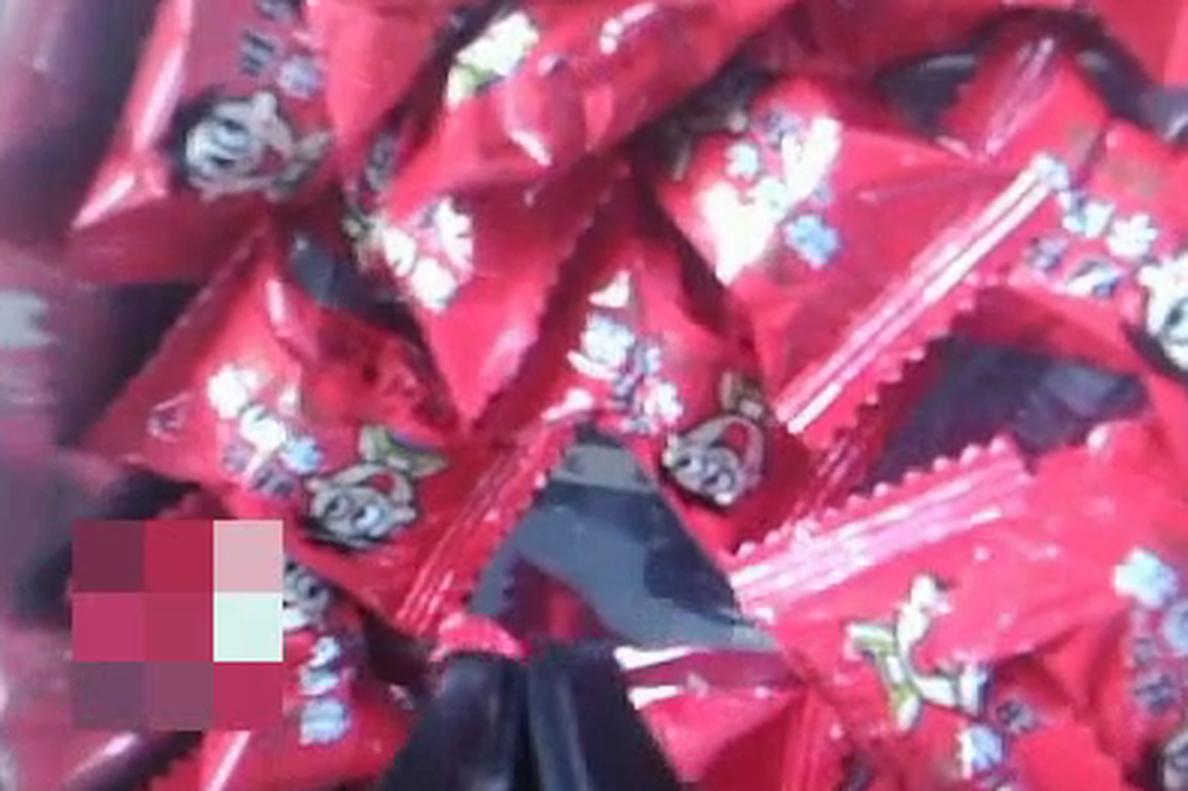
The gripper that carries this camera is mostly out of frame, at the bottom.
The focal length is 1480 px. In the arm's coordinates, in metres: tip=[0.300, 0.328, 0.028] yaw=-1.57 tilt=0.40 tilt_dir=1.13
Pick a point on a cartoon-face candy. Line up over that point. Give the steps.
Cartoon-face candy: pixel (362, 503)
Spot straight below the gripper: (656, 598)
Offset right in the picture ≈ -0.029 m
Offset up in the picture ≈ 0.010 m
Picture right, in the arm's axes = (cos(yaw), sin(yaw)) = (cos(-1.57), sin(-1.57)) = (0.001, -1.000)
Picture up, in the arm's axes = (-sin(yaw), cos(yaw)) = (1.000, 0.001)
Move = offset right × picture right + offset up × picture up = -0.029 × (0.001, -1.000) + 0.010 × (1.000, 0.001) = (0.010, 0.029) m
Target = tip + move = (0.300, 0.328) + (0.010, 0.029) = (0.310, 0.357) m
Distance to move = √(0.010² + 0.029²) = 0.031 m
Lined up before moving (within 0.02 m)? 0.031 ≥ 0.02, so no
